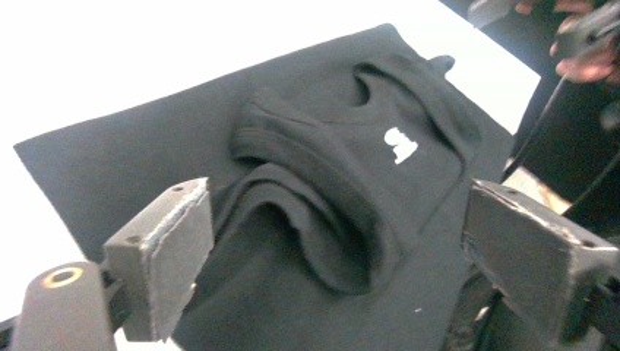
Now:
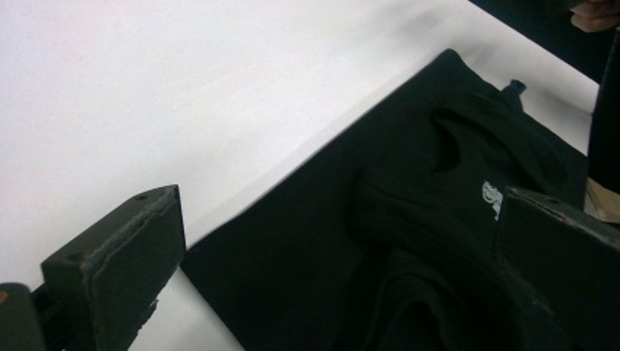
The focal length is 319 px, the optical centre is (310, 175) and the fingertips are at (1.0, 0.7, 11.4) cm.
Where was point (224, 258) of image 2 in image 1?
[73, 154]
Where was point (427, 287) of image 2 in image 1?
[291, 197]
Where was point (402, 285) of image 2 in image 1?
[260, 189]
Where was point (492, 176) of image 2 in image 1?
[401, 123]
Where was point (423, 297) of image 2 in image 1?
[279, 200]
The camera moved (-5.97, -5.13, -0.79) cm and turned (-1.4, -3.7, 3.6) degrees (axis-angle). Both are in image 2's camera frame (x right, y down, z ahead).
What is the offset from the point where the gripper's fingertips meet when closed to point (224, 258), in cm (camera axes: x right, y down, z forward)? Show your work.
In image 1: (73, 154)
Lens distortion: small
Corrected for the turn = (73, 154) rotated by (1.4, 3.7, -3.6) degrees = (102, 161)
Shift in x = 102 − 224 = -122 px
Pixels from centre = 102 − 310 = -208 px
Depth = (focal length × move right − pixels from centre × move ahead) ÷ shift = (319 × (-5.97) − (-208) × (-0.79)) ÷ (-122) = (-1904.43 − 164.32) ÷ (-122) = -2068.75 ÷ (-122) = 17.0 cm
Right of the camera = (x − centre x) × depth ÷ focal length = (224 − 310) × 17.0 ÷ 319 = -4.6 cm
Down from the camera = (y − centre y) × depth ÷ focal length = (258 − 175) × 17.0 ÷ 319 = 4.4 cm
Offset = (right, down, depth) − fingertips = (-4.6, 4.4, 17.0) − (1.0, 0.7, 11.4) = (-5.6, 3.7, 5.6) cm
Between the fingers? no
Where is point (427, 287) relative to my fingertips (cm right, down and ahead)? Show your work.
In image 1: (291, 197)
Lens distortion: small
Corrected for the turn = (291, 197) rotated by (1.4, 3.7, -3.6) degrees = (313, 190)
Shift in x = 313 − 427 = -114 px
Pixels from centre = 313 − 310 = 3 px
Depth = (focal length × move right − pixels from centre × move ahead) ÷ shift = (319 × (-5.97) − 3 × (-0.79)) ÷ (-114) = (-1904.43 − (-2.37)) ÷ (-114) = -1902.06 ÷ (-114) = 16.7 cm
Right of the camera = (x − centre x) × depth ÷ focal length = (427 − 310) × 16.7 ÷ 319 = 6.1 cm
Down from the camera = (y − centre y) × depth ÷ focal length = (287 − 175) × 16.7 ÷ 319 = 5.9 cm
Offset = (right, down, depth) − fingertips = (6.1, 5.9, 16.7) − (1.0, 0.7, 11.4) = (5.1, 5.2, 5.3) cm
Between the fingers? no
